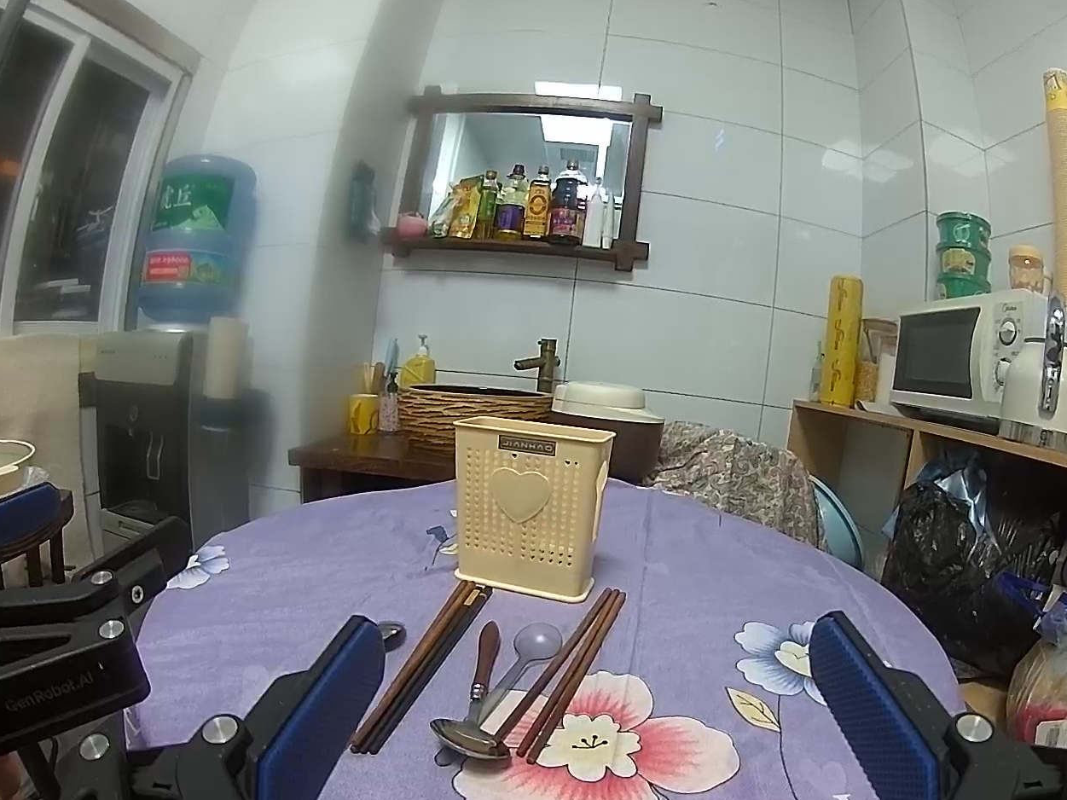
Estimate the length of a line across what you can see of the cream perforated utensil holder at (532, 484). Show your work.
True span ≈ 13.5 cm
Edges: (457, 497), (599, 517)
Span in pixels = √((599 - 457)² + (517 - 497)²) = 143 px
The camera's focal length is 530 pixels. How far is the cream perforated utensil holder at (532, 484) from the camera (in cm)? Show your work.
Distance = focal length × true span / span in pixels = 530 × 13.5 / 143 = 50.0 cm
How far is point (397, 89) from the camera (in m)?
1.170
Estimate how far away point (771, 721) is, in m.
0.312
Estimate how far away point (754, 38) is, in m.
1.281
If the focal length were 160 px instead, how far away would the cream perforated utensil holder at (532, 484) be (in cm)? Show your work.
Distance = focal length × true span / span in pixels = 160 × 13.5 / 143 = 15.1 cm
